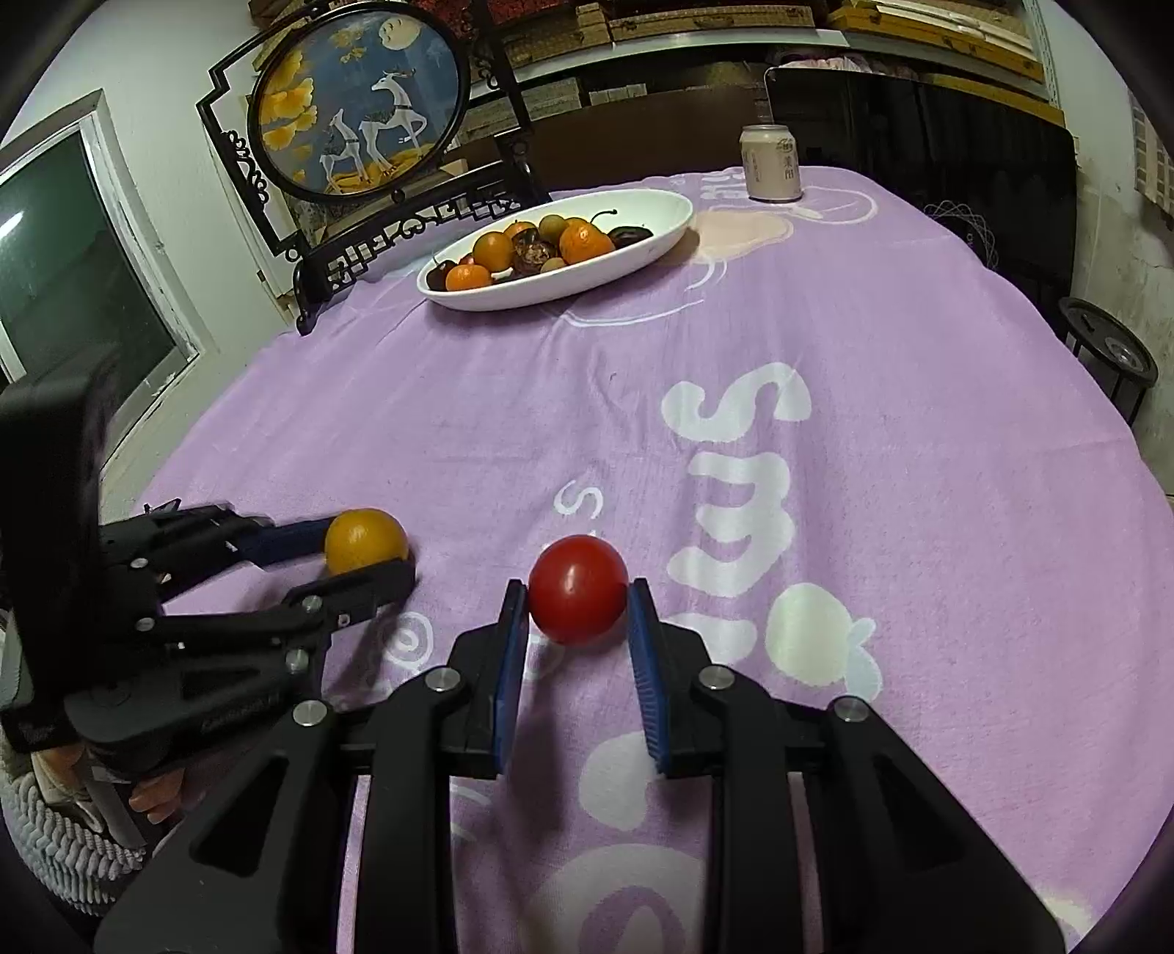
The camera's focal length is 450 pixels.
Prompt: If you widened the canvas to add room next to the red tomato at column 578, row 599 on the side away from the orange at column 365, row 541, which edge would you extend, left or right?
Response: right

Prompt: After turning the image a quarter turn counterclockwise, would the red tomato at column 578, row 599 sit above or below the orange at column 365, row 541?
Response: above

